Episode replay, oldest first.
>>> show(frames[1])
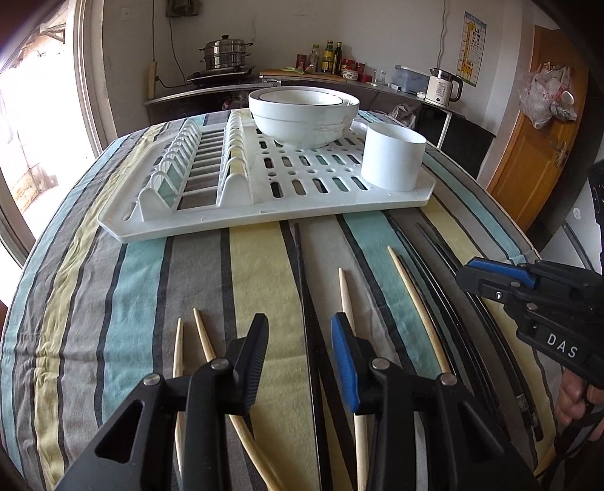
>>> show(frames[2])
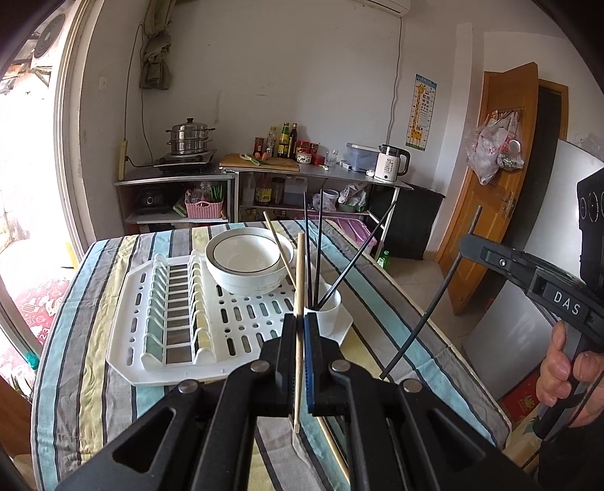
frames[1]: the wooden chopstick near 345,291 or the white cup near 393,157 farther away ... The white cup
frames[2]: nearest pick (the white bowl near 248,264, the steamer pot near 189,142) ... The white bowl
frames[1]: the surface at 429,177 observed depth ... 24.6 cm
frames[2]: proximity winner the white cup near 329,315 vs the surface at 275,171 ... The white cup near 329,315
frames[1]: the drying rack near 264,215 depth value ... 18.4 cm
